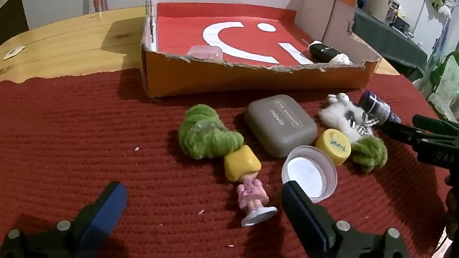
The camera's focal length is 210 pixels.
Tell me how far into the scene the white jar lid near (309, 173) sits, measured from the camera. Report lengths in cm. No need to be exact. 13 centimeters or so.
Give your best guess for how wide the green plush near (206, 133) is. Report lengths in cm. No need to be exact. Probably around 4 centimeters.
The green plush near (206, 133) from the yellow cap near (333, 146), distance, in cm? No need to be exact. About 10 centimeters apart.
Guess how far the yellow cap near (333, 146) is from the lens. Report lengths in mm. Estimated at 136 millimeters.
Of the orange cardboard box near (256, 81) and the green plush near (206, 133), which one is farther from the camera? The orange cardboard box is the farther one.
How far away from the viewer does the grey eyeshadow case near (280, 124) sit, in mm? It's about 139 millimeters away.
